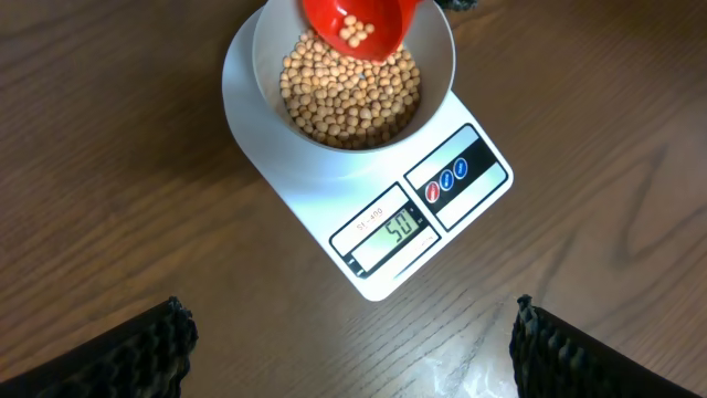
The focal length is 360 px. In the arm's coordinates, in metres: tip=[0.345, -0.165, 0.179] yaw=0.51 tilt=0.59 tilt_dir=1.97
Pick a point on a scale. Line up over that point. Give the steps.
Scale: at (289, 182)
Spot straight below the gripper: (338, 275)
Error right in the image ~ -0.035 m
Error up in the image ~ 0.067 m
Image right, in the arm's axes = (cos(yaw), sin(yaw)) = (cos(0.51), sin(0.51)) = (0.873, 0.488)
Image up, in the arm's axes = (-sin(yaw), cos(yaw)) = (-0.488, 0.873)
Move = error right * image right + error up * image up = -0.035 * (0.873, 0.488) + 0.067 * (-0.488, 0.873) = (-0.063, 0.041) m
Goal = tip + move = (0.345, -0.165) + (-0.063, 0.041) = (0.282, -0.124) m
Distance to move = sqrt((-0.063)**2 + 0.041**2) = 0.075 m
Lined up before moving (within 0.02 m)? 0.075 >= 0.02, so no
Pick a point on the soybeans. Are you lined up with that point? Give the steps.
Soybeans: at (348, 93)
Spot straight below the gripper: (338, 275)
Error right in the image ~ 0.004 m
Error up in the image ~ 0.124 m
Image right, in the arm's axes = (cos(yaw), sin(yaw)) = (cos(0.51), sin(0.51)) = (0.873, 0.488)
Image up, in the arm's axes = (-sin(yaw), cos(yaw)) = (-0.488, 0.873)
Move = error right * image right + error up * image up = 0.004 * (0.873, 0.488) + 0.124 * (-0.488, 0.873) = (-0.057, 0.110) m
Goal = tip + move = (0.345, -0.165) + (-0.057, 0.110) = (0.288, -0.055) m
Distance to move = sqrt((-0.057)**2 + 0.110**2) = 0.124 m
Lined up (within 0.02 m)? 0.124 >= 0.02, so no
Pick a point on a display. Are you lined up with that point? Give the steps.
Display: at (400, 231)
Spot straight below the gripper: (338, 275)
Error right in the image ~ 0.045 m
Error up in the image ~ 0.034 m
Image right, in the arm's axes = (cos(yaw), sin(yaw)) = (cos(0.51), sin(0.51)) = (0.873, 0.488)
Image up, in the arm's axes = (-sin(yaw), cos(yaw)) = (-0.488, 0.873)
Move = error right * image right + error up * image up = 0.045 * (0.873, 0.488) + 0.034 * (-0.488, 0.873) = (0.023, 0.052) m
Goal = tip + move = (0.345, -0.165) + (0.023, 0.052) = (0.368, -0.113) m
Distance to move = sqrt(0.023**2 + 0.052**2) = 0.057 m
Lined up (within 0.02 m)? 0.057 >= 0.02, so no
